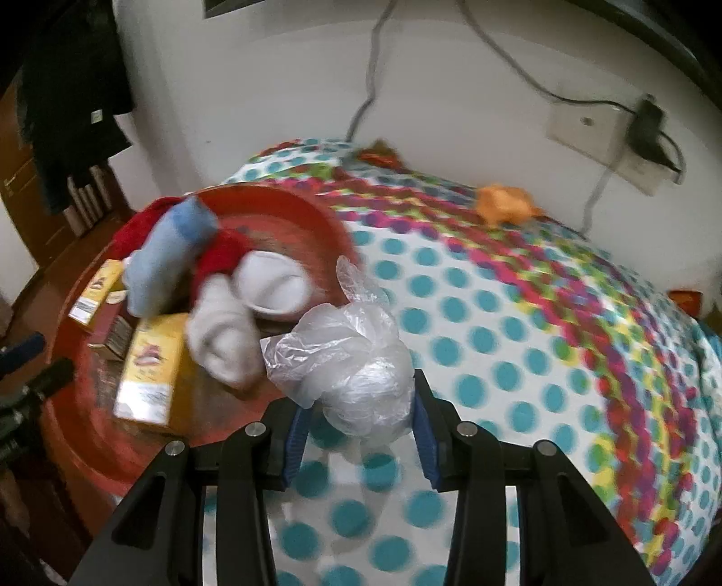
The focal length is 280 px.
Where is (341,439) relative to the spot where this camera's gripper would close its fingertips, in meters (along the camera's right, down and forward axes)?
(-0.012, 0.045, 0.027)

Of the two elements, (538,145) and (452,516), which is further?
(538,145)

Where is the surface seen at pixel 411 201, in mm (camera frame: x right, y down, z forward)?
(62, -125, 310)

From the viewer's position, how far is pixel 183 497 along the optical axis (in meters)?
0.048

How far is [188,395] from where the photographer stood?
0.158 metres

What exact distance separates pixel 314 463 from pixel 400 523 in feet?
0.207

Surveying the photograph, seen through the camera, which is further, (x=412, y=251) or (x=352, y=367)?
(x=412, y=251)

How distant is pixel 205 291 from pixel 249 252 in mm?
45

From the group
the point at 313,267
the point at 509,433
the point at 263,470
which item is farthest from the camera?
the point at 313,267

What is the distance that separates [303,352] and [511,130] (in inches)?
14.19

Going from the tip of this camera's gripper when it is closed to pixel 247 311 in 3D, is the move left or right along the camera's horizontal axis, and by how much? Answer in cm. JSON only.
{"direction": "left", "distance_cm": 7.4}

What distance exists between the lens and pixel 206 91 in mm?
433

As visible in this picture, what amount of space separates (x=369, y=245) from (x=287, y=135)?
35.8cm

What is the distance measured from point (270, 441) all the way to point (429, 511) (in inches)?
4.58

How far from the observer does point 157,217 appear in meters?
0.231

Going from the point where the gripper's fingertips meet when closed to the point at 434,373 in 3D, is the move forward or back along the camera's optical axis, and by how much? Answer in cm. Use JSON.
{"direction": "forward", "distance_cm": 5.5}

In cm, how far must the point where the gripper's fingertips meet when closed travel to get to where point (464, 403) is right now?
8.5

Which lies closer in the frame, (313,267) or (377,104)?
(313,267)

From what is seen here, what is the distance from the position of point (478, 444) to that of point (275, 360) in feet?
0.242

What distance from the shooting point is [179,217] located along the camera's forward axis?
0.491 ft

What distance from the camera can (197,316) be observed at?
0.505ft

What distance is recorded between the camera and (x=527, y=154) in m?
0.272

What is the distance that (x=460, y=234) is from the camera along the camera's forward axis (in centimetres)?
28.1

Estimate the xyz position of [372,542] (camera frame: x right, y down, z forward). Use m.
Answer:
(0.007, 0.134, 0.115)

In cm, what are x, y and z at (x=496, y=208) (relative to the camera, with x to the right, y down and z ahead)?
(14.9, -10.7, 26.6)

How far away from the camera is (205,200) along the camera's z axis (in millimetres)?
287

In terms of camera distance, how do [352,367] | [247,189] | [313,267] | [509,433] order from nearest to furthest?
1. [352,367]
2. [509,433]
3. [313,267]
4. [247,189]
